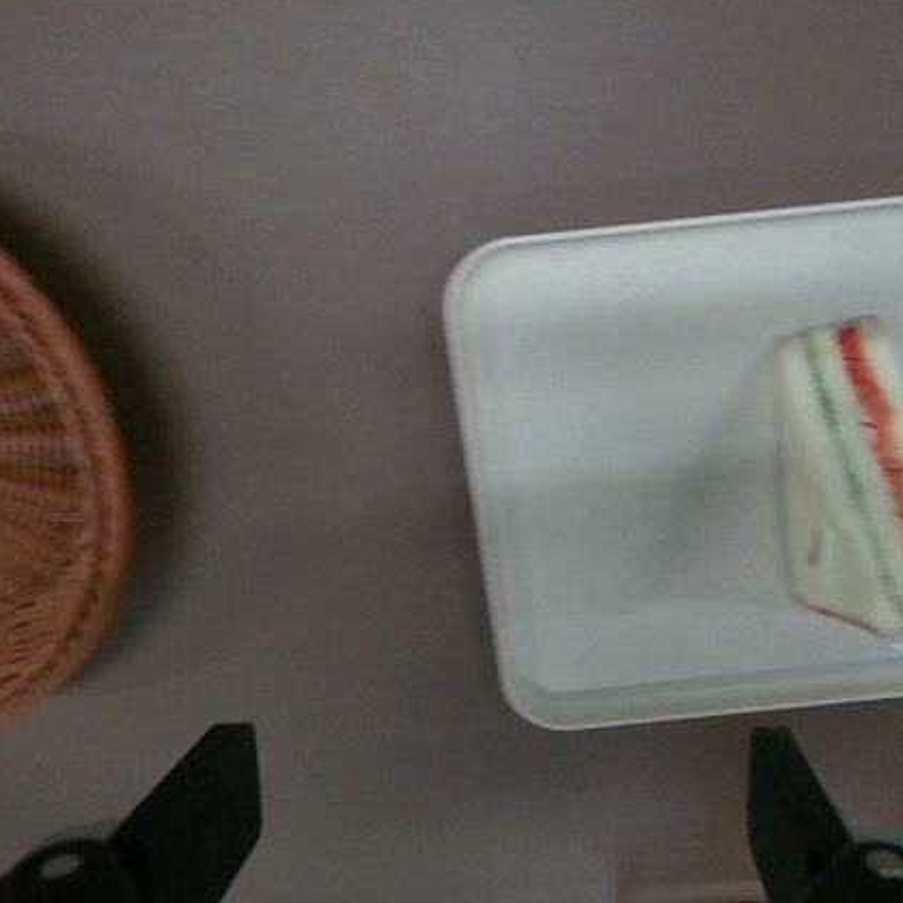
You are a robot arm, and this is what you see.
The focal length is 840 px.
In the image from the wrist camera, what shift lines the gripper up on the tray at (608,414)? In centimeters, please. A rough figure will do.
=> right 3cm, up 4cm
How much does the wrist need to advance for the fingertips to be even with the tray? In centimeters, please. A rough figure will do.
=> approximately 26cm
